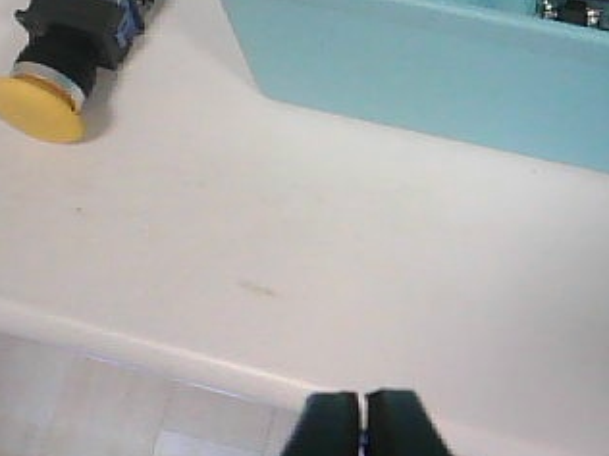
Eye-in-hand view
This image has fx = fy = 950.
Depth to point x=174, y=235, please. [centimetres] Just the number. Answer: 36.9
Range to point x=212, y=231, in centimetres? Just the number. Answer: 36.9
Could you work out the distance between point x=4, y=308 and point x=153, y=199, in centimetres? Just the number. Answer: 6.8
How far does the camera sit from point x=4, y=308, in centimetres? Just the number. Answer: 36.3
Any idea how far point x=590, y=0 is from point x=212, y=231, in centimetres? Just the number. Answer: 16.8
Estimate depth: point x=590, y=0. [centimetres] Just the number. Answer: 35.3
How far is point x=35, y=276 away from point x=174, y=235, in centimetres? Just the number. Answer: 5.3
